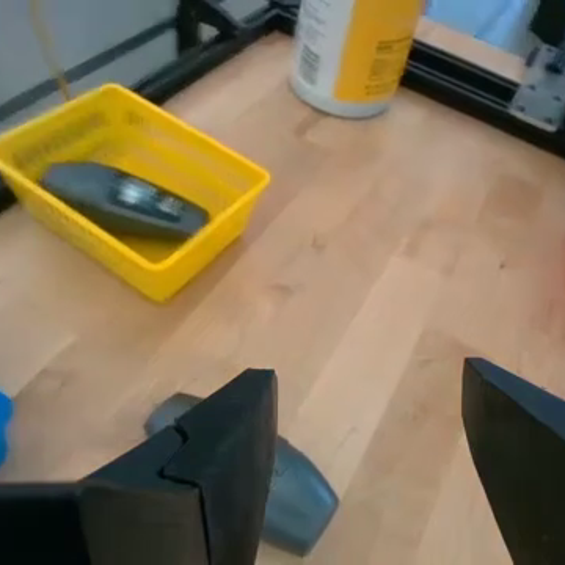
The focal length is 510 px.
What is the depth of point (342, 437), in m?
0.305
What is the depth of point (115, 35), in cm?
206.8
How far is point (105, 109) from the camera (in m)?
0.384
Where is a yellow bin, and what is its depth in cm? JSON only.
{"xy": [107, 127], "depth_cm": 39.1}
